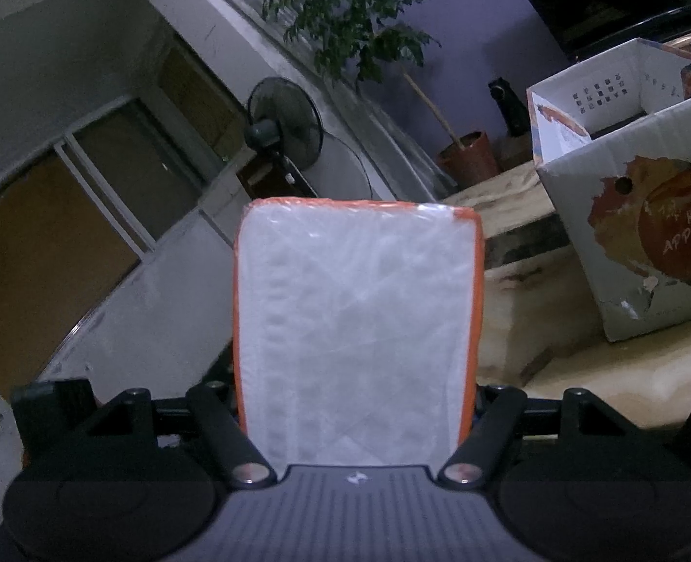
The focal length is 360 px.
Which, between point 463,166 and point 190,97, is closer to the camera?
point 463,166

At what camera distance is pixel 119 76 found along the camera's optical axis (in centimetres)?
232.5

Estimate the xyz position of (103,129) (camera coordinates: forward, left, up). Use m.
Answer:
(2.367, 2.066, 1.278)

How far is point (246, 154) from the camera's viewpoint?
80.20 inches

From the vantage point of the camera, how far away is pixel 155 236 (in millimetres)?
2533

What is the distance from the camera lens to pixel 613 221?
8.65 inches

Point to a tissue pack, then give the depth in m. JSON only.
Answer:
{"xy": [358, 334], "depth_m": 0.086}

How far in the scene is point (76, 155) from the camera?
7.052ft

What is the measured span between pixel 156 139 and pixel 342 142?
2.097 m

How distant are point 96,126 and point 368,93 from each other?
2424 millimetres

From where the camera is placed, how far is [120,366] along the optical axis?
2099mm

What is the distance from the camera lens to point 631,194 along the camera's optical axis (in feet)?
0.651

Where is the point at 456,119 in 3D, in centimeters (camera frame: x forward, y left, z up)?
(158.8, -53.6, 79.3)

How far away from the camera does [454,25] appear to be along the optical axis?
1268mm

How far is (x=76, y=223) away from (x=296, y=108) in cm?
196.2

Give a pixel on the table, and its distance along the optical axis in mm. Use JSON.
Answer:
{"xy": [528, 353], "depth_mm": 373}

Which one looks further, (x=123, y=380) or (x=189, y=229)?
(x=189, y=229)

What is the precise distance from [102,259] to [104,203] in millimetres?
440

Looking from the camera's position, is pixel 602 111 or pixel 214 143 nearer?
pixel 602 111
